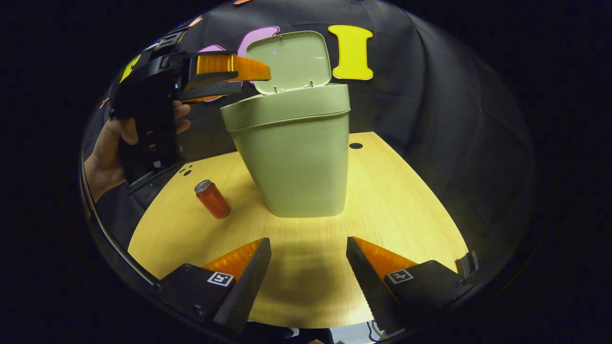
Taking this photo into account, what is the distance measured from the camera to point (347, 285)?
18.9 centimetres

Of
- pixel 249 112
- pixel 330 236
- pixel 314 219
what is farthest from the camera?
pixel 314 219

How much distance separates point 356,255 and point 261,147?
20.2 cm

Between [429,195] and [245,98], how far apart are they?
2.268 feet

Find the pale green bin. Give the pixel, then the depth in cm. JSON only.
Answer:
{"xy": [296, 153], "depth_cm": 22.6}

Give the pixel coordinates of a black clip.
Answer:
(471, 262)

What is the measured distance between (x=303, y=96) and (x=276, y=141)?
3.24 inches

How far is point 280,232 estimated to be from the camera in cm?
30.9

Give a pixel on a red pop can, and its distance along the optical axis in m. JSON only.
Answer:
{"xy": [213, 200], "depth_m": 0.336}

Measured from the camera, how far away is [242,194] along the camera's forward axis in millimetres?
445

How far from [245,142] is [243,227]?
0.784 feet

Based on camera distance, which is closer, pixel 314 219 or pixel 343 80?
pixel 314 219

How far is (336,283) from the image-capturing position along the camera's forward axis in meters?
0.198

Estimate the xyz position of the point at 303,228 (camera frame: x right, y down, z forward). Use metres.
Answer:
(-0.005, 0.124, 0.310)

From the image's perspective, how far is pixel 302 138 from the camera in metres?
0.209

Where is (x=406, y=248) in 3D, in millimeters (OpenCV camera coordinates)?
(192, 155, 217)

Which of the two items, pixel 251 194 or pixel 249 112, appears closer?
pixel 249 112

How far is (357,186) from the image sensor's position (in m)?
0.380

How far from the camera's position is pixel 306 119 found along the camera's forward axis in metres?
0.188

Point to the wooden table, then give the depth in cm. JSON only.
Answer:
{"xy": [391, 200], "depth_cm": 32.0}

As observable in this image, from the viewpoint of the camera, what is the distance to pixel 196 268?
6.3cm
